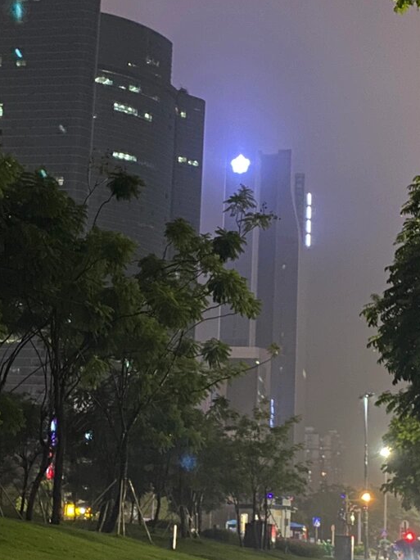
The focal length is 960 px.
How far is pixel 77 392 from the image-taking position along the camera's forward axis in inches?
1946

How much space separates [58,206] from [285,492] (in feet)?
159

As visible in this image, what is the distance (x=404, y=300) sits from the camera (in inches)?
615

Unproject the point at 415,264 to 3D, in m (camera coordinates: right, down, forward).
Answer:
(3.33, -0.25, 15.46)

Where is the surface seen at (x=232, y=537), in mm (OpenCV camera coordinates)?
(1607, 18697, 68677)

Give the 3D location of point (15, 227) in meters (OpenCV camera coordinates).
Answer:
(-5.92, -1.59, 29.31)

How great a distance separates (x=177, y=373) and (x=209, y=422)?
21.4 meters

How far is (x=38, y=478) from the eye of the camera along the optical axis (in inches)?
1576

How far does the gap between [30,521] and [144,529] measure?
568 inches

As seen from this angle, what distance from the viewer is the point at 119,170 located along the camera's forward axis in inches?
1445

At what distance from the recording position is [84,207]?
33374 millimetres

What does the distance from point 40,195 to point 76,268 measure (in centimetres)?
263

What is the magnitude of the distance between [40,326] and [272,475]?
39.6 meters

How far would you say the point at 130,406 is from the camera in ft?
153

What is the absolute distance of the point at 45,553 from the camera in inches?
941

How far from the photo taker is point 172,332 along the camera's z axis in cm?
3915

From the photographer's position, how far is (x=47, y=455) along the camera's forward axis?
140ft
